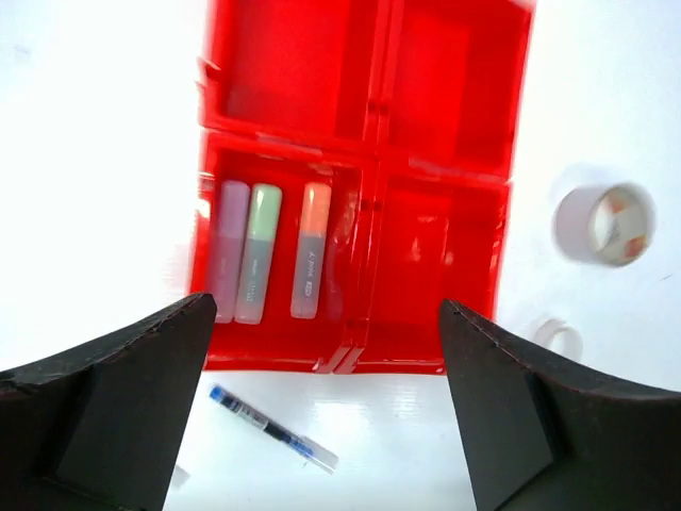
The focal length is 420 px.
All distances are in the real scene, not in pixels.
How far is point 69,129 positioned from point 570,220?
464 mm

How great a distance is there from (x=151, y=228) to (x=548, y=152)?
1.302 ft

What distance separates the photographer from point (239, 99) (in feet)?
1.144

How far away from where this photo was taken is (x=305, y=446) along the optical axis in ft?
1.287

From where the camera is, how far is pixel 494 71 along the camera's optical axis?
0.357 m

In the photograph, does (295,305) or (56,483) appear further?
(295,305)

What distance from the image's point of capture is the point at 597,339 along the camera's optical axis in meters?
0.481

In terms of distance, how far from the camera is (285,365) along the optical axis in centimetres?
33.7

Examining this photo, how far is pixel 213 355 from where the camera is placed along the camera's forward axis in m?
0.319

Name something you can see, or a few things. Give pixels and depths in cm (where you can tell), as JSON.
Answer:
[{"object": "pink stick", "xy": [229, 250], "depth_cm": 34.1}, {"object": "beige tape roll", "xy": [604, 225], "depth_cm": 46.4}, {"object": "green stick", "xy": [259, 250], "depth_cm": 34.8}, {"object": "small white ring", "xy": [559, 335]}, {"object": "orange stick", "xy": [310, 250], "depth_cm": 36.1}]

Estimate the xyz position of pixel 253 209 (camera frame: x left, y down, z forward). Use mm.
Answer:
(71, -41, 343)

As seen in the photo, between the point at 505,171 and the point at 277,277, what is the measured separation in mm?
210

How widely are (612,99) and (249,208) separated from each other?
0.413 m

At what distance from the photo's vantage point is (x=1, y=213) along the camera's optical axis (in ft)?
1.014

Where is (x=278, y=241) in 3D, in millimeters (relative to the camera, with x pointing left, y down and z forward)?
(54, -16, 363)

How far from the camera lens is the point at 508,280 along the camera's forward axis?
43.9cm

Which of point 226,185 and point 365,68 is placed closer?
point 365,68

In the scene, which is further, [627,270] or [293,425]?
[627,270]
